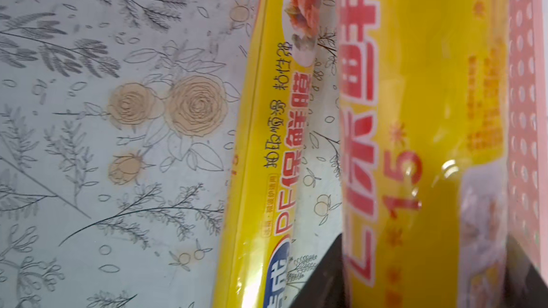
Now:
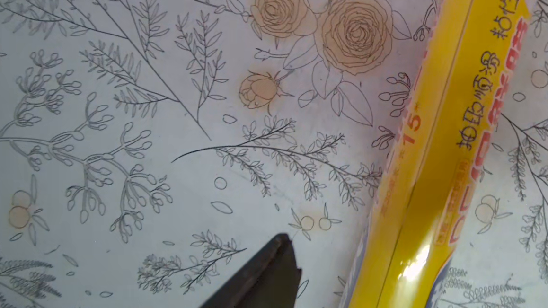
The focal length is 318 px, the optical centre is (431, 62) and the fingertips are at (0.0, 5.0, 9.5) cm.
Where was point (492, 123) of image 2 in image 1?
[292, 145]
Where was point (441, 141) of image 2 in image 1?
[253, 167]
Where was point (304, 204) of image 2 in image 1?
[179, 245]
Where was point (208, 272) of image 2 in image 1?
out of view
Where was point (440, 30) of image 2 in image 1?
[243, 93]
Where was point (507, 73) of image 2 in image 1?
[294, 110]
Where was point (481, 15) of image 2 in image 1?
[265, 78]
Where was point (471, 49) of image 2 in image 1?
[262, 102]
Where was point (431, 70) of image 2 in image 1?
[241, 121]
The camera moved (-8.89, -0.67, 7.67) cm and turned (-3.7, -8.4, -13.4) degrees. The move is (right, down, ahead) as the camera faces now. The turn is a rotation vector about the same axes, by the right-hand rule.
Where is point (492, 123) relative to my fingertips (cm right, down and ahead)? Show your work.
Match in image 1: (292, 145)
Lens distortion: small
Corrected for the turn = (292, 145) rotated by (3.7, 8.4, 13.4) degrees = (334, 93)
Shift in x = 334 - 492 = -158 px
Pixels from centre = 334 - 431 = -97 px
Depth = (focal length * move right - pixels from centre * move ahead) / shift = (318 * (-8.89) - (-97) * 7.67) / (-158) = (-2827.02 - (-743.99)) / (-158) = -2083.03 / (-158) = 13.2 cm
Right of the camera = (x - centre x) * depth / focal length = (492 - 431) * 13.2 / 318 = 2.5 cm
Down from the camera = (y - centre y) * depth / focal length = (123 - 62) * 13.2 / 318 = 2.5 cm
Offset = (right, down, depth) - fingertips = (2.5, 2.5, 13.2) - (0.0, 5.0, 9.5) = (2.5, -2.5, 3.7) cm
Between the fingers? no
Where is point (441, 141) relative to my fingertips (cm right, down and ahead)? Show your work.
Match in image 1: (253, 167)
Lens distortion: small
Corrected for the turn = (253, 167) rotated by (3.7, 8.4, 13.4) degrees = (297, 103)
Shift in x = 297 - 441 = -144 px
Pixels from centre = 297 - 431 = -134 px
Depth = (focal length * move right - pixels from centre * move ahead) / shift = (318 * (-8.89) - (-134) * 7.67) / (-144) = (-2827.02 - (-1027.78)) / (-144) = -1799.24 / (-144) = 12.5 cm
Right of the camera ~ 0.4 cm
Down from the camera ~ 2.9 cm
Offset = (right, down, depth) - fingertips = (0.4, 2.9, 12.5) - (0.0, 5.0, 9.5) = (0.4, -2.1, 3.0) cm
Between the fingers? no
